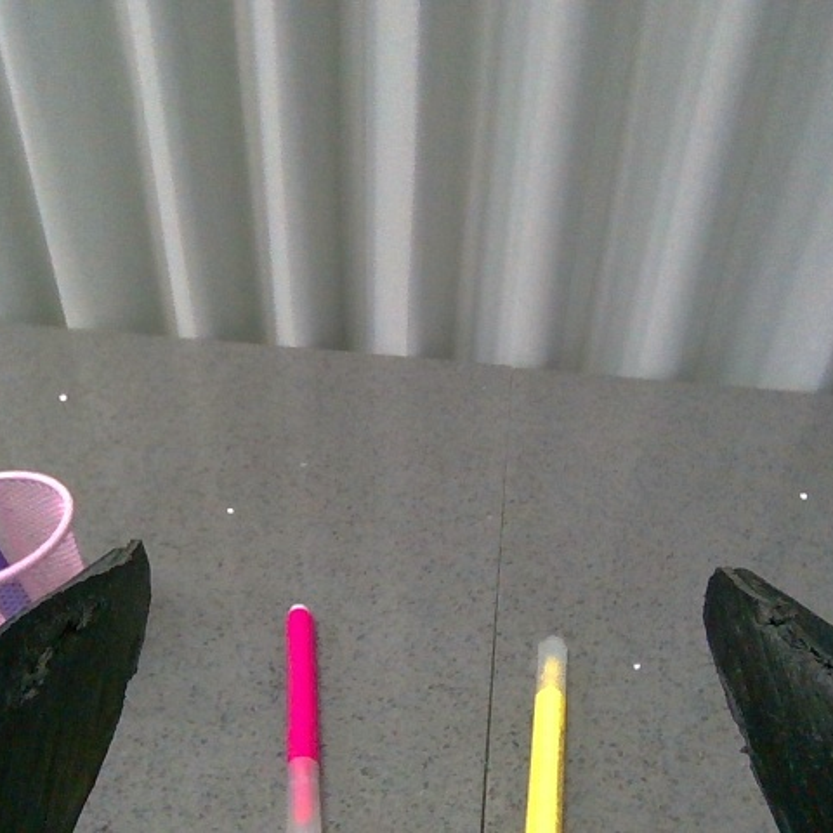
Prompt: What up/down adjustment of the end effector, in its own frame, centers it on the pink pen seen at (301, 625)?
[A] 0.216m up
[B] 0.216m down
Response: B

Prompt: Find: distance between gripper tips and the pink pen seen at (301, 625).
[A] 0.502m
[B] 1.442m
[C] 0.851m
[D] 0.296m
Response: D

